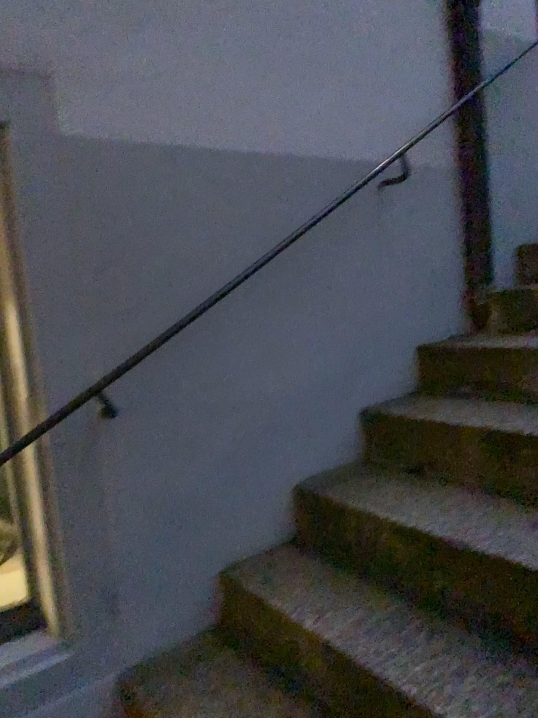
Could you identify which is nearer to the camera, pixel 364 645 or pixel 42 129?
pixel 364 645

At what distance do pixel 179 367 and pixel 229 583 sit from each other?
2.03 feet

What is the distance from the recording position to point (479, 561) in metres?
1.31

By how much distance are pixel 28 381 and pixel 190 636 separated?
2.83 feet

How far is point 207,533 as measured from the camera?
1.75 meters

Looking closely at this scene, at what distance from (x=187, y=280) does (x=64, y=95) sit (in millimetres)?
558

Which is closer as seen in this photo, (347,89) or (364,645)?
(364,645)

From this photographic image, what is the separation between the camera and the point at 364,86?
2.13m

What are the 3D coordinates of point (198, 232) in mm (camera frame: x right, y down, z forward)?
(-198, -340, 1718)

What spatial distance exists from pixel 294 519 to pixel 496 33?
2234mm

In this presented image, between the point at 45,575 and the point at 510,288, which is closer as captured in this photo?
the point at 45,575

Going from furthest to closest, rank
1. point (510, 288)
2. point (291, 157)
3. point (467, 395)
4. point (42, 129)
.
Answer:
1. point (510, 288)
2. point (467, 395)
3. point (291, 157)
4. point (42, 129)

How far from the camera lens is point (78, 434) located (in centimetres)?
151

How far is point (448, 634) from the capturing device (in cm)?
133

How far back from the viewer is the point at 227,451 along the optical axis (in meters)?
1.79

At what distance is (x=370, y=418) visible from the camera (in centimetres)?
205

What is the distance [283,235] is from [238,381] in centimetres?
49

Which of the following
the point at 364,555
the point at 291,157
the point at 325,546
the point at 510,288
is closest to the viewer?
the point at 364,555

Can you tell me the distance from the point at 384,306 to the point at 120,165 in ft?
3.56

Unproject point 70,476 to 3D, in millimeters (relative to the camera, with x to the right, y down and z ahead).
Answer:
(-498, 316, 1504)

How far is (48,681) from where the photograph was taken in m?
1.48

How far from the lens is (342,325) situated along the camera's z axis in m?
2.08

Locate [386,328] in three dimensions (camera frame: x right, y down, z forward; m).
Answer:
(0.44, -0.09, 2.22)
